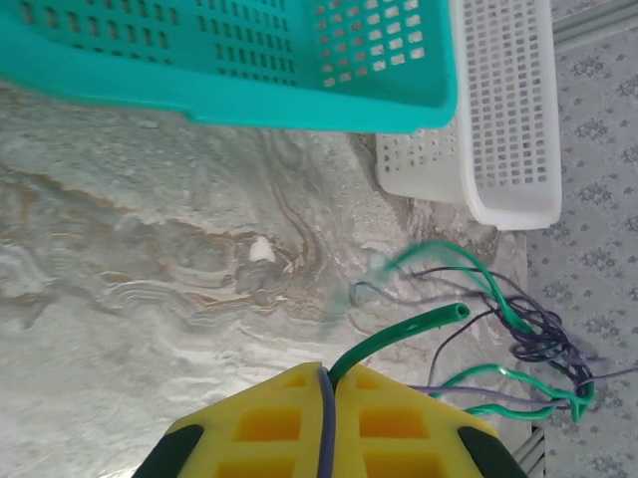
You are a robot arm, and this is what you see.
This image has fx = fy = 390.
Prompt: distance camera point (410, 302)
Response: Estimated at 0.40m.

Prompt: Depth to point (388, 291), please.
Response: 0.37m from the camera.

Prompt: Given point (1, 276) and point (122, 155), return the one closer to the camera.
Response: Point (1, 276), by the look of it.

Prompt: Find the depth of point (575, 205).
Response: It's about 0.70m away.

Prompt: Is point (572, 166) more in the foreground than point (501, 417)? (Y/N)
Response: N

